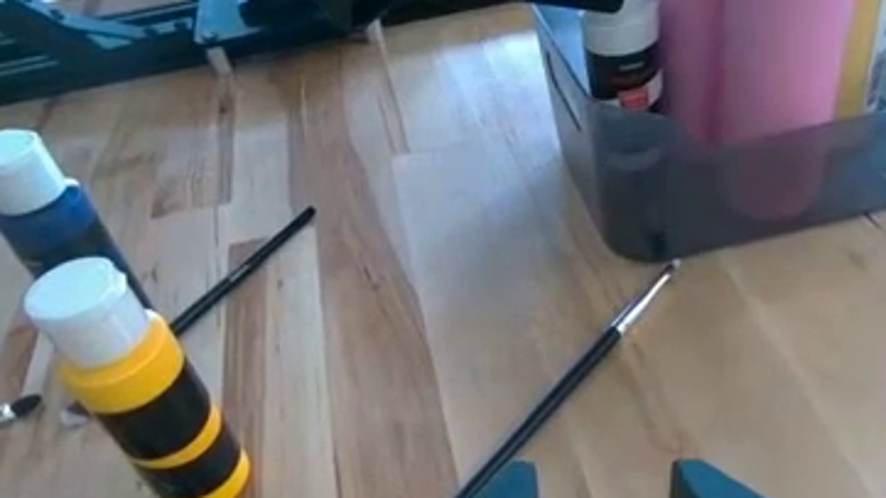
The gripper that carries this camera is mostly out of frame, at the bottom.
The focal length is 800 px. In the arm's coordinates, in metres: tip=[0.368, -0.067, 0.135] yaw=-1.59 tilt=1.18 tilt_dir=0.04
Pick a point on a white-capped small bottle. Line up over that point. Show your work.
White-capped small bottle: at (619, 33)
Spot straight below the gripper: below the picture
Gap right in the picture ≈ 0.015 m
Gap up in the picture ≈ 0.266 m
Picture right, in the arm's axes = (cos(yaw), sin(yaw)) = (cos(-1.59), sin(-1.59)) = (-0.019, -1.000)
Picture up, in the arm's axes = (-sin(yaw), cos(yaw)) = (1.000, -0.019)
Move = gap right × picture right + gap up × picture up = 0.015 × (-0.019, -1.000) + 0.266 × (1.000, -0.019) = (0.266, -0.020) m
Target = tip + move = (0.368, -0.067) + (0.266, -0.020) = (0.634, -0.087) m
Distance to move = √(0.266² + (-0.020)²) = 0.267 m
Already lined up (within 0.02 m)? 0.267 ≥ 0.02, so no
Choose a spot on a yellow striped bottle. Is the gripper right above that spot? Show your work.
Yellow striped bottle: at (128, 376)
Spot straight below the gripper: below the picture
Gap right in the picture ≈ -0.145 m
Gap up in the picture ≈ 0.101 m
Picture right, in the arm's axes = (cos(yaw), sin(yaw)) = (cos(-1.59), sin(-1.59)) = (-0.019, -1.000)
Picture up, in the arm's axes = (-sin(yaw), cos(yaw)) = (1.000, -0.019)
Move = gap right × picture right + gap up × picture up = -0.145 × (-0.019, -1.000) + 0.101 × (1.000, -0.019) = (0.104, 0.143) m
Target = tip + move = (0.368, -0.067) + (0.104, 0.143) = (0.472, 0.076) m
Distance to move = √(0.104² + 0.143²) = 0.177 m
Lined up (within 0.02 m)? 0.177 ≥ 0.02, so no
